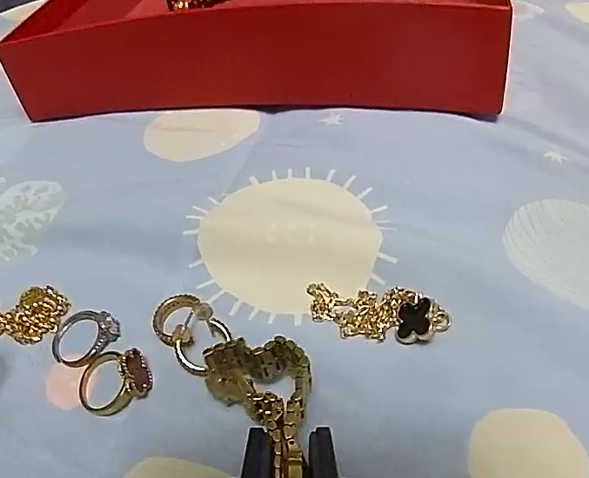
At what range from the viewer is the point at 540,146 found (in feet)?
0.66

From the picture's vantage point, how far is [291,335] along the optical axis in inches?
6.13

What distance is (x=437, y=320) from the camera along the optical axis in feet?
0.50

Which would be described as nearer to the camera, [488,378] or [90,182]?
[488,378]

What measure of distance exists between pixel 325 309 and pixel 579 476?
8.8 cm

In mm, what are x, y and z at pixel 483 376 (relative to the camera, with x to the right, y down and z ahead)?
(53, 37, 139)

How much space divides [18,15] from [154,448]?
0.41m

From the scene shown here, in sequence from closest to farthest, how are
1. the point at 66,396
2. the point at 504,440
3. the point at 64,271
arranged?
the point at 504,440, the point at 66,396, the point at 64,271

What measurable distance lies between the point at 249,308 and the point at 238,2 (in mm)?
247

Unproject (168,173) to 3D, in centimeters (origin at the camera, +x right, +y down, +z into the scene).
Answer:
(-5.0, -2.7, 21.1)

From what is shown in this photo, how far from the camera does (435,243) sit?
0.17 m

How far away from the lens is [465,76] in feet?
0.65

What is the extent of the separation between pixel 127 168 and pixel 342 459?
149 mm

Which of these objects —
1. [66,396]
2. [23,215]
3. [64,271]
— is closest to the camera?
[66,396]

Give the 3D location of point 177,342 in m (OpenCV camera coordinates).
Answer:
(-0.036, 0.031, 0.158)

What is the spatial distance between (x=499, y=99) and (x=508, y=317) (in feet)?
0.32

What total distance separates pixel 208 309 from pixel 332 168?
7.3 centimetres

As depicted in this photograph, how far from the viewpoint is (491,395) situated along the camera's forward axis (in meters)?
0.14

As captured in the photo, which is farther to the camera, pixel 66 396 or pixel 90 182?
pixel 90 182

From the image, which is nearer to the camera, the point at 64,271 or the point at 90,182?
the point at 64,271

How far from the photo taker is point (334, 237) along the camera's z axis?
178 mm

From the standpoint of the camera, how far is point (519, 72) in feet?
0.78

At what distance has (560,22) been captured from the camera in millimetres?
279
